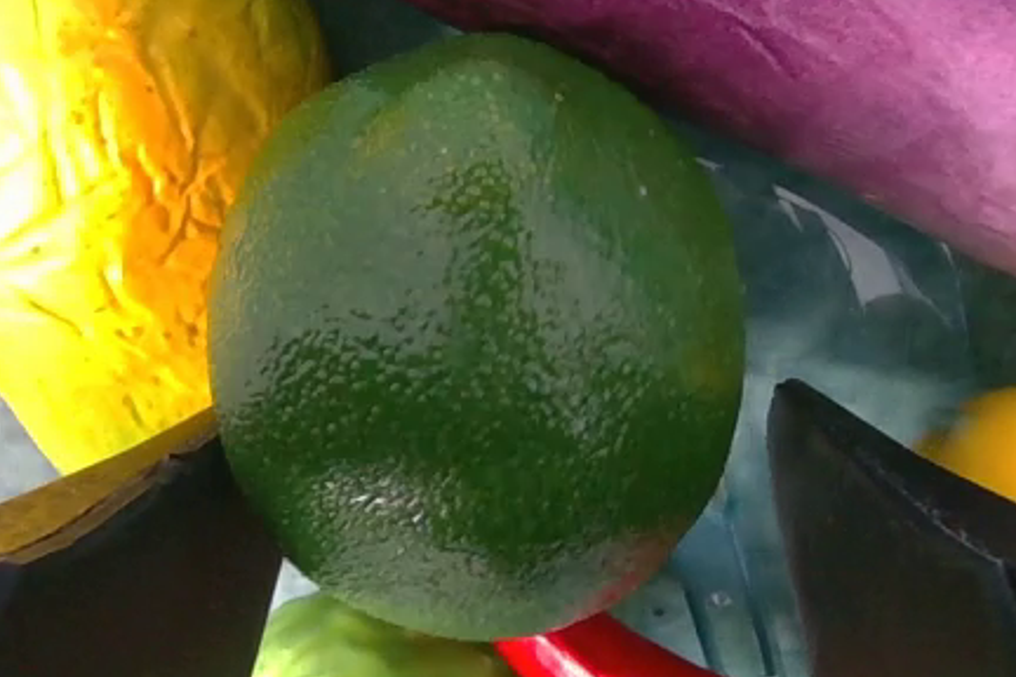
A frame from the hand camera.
Suppose someone mistakenly exchanged the positions of the yellow-orange fruit at <29, 125> and the dark green lime at <476, 339>. Would the yellow-orange fruit at <29, 125> end up on the right or left of the dark green lime at <476, 339> from this camera's view? right
Someone behind the camera has a finger on the purple eggplant at <805, 31>. Should I tell them to slide it right or left to reach the yellow-orange fruit at <29, 125>? left
If a divider is placed between the dark green lime at <476, 339> and the purple eggplant at <805, 31>, on which side of it in the image does the purple eggplant at <805, 31> end up, right or left? right
If y coordinates were measured upward from the bottom edge of the photo, which of the dark green lime at <476, 339> or the yellow-orange fruit at <29, 125> would have the smaller y? the dark green lime
